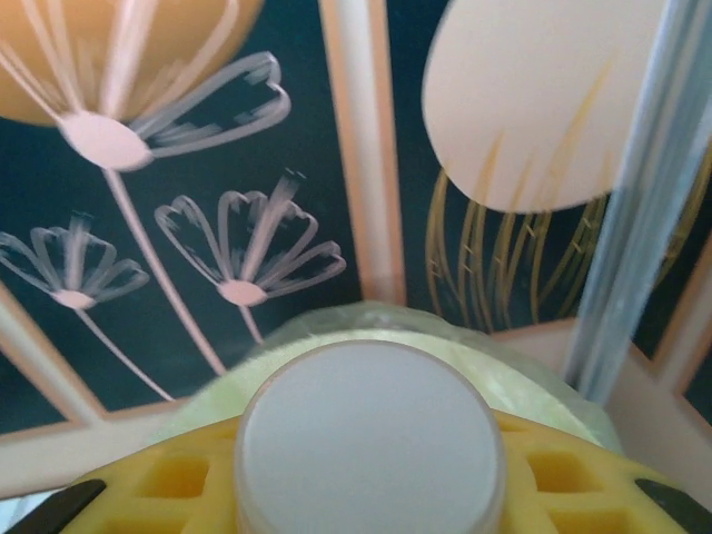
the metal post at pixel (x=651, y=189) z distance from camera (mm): 393
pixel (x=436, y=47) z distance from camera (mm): 315
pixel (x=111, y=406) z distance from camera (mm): 489
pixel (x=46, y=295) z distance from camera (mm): 388
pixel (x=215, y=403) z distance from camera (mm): 274
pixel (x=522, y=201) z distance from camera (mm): 409
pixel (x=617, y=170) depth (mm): 405
